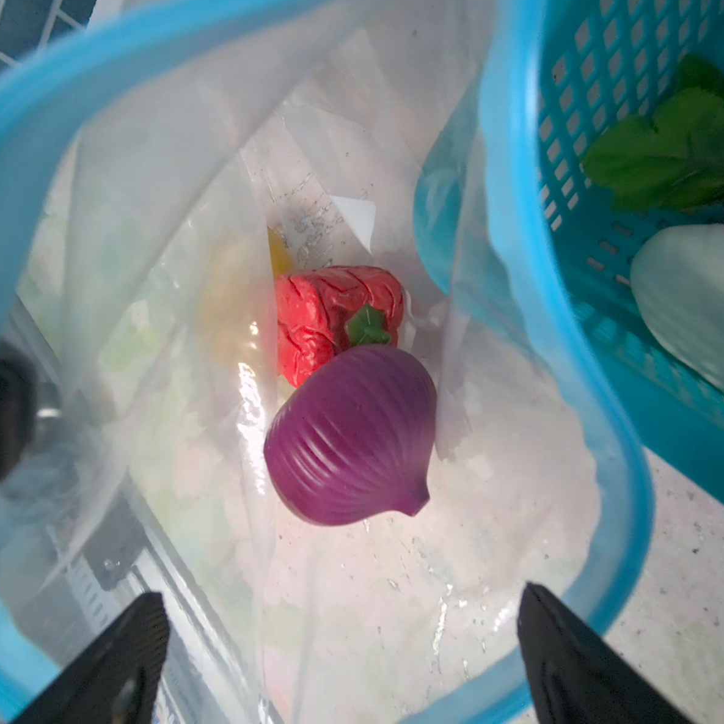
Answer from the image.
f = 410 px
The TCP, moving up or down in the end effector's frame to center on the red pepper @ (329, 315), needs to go 24 millimeters up.
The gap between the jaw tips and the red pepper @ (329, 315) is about 123 millimeters.
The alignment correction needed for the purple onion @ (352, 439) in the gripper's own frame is 7 millimeters to the right and 7 millimeters up.
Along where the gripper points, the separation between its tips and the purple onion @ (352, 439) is 53 millimeters.
